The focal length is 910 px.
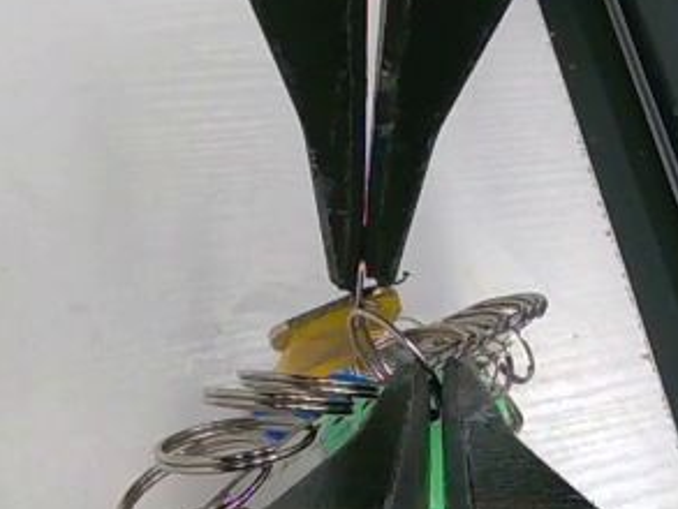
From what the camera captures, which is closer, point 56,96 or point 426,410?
point 426,410

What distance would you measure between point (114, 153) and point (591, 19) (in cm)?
18.4

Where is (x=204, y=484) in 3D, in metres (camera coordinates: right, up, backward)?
(-0.037, -0.064, -0.256)

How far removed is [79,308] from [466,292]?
11.7 cm

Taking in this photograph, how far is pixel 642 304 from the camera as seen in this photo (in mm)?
289

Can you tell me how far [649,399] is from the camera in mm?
271

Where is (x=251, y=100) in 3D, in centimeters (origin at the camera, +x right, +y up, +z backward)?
(-2.9, 5.2, -31.5)

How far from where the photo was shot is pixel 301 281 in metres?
0.28

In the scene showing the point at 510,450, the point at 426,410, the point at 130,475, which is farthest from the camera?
the point at 130,475

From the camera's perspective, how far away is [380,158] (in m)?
0.13

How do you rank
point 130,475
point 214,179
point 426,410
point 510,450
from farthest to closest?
point 214,179
point 130,475
point 426,410
point 510,450

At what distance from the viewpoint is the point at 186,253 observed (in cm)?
28.8

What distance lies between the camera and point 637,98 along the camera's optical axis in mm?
329

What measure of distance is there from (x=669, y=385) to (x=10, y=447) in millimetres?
195

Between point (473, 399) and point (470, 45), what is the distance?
0.05m

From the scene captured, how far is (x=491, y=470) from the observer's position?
0.10 m

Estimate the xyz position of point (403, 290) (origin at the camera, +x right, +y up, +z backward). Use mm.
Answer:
(21, -11, -285)

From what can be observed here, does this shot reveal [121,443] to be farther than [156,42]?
No

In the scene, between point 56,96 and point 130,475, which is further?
point 56,96

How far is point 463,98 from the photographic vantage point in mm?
320

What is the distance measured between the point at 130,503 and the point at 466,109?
0.17 m

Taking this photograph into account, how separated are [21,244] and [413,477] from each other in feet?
0.69

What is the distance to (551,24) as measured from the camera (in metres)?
0.34
